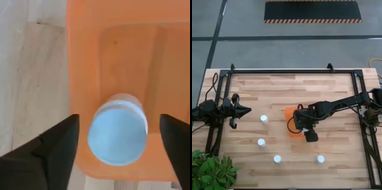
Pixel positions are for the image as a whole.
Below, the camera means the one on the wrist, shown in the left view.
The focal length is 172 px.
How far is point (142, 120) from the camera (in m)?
0.104
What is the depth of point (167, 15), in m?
0.160
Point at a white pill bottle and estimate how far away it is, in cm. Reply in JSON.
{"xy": [116, 134], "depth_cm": 10.1}
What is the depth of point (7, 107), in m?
0.186
